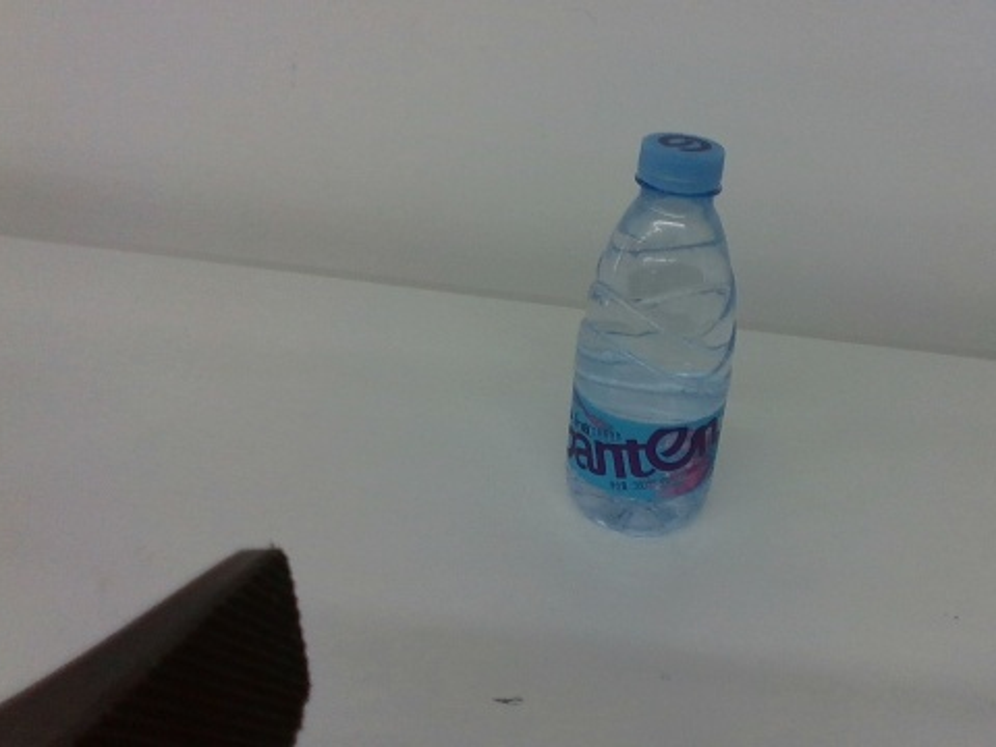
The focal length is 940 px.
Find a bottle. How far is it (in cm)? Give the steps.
Position in the image: (656, 339)
Edges: (633, 534), (680, 134)
Apparent size = sqrt((680 - 633)^2 + (534 - 134)^2) = 403 px
Real size ≈ 16.0 cm
Distance = focal length * real size / apparent size = 940 * 16.0 / 403 = 37.3 cm
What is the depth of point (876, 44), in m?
0.573
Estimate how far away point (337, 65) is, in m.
0.587
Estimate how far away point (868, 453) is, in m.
0.497
